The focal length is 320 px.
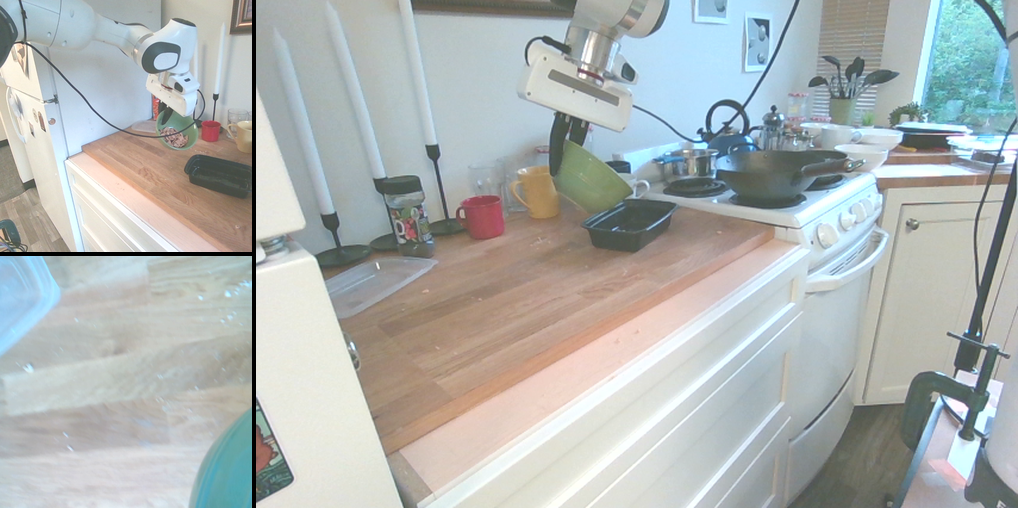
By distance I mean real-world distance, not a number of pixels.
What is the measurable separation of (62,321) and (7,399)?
0.115 meters

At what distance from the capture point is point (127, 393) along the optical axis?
1.105 feet

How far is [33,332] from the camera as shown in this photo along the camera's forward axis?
1.234 feet

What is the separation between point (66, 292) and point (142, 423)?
0.571 ft

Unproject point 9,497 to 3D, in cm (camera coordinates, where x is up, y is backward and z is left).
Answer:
(-13.3, -36.7, 13.4)

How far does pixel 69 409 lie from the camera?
354mm

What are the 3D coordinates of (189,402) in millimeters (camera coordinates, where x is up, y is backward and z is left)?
(-20, -318, -62)

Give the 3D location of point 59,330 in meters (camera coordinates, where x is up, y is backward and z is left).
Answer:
(0.059, -0.366, 0.077)

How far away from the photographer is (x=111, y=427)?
13.34 inches

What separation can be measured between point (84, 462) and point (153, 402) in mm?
101

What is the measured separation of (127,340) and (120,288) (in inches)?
2.33

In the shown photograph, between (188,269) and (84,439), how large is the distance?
0.210 metres

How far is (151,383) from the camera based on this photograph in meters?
0.330

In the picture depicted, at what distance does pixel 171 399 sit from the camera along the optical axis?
0.323 m

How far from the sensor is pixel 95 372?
34.9 cm

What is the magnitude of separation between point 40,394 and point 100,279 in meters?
0.148

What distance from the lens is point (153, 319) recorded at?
33.5 centimetres

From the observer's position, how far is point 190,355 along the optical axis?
322 millimetres
